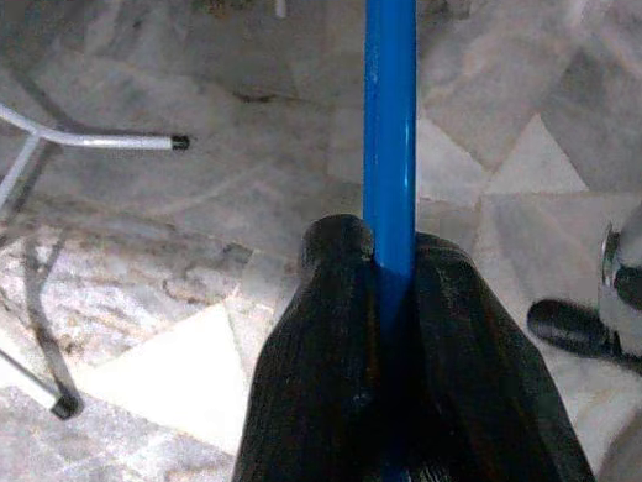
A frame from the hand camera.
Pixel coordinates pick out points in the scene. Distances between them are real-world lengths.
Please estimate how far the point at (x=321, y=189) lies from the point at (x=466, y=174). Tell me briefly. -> roughly 0.249 m
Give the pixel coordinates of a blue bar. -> (x=390, y=108)
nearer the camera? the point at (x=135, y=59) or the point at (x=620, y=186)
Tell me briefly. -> The point at (x=620, y=186), by the look of it.
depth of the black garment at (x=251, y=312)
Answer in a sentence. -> I can't tell, because I don't see any black garment.
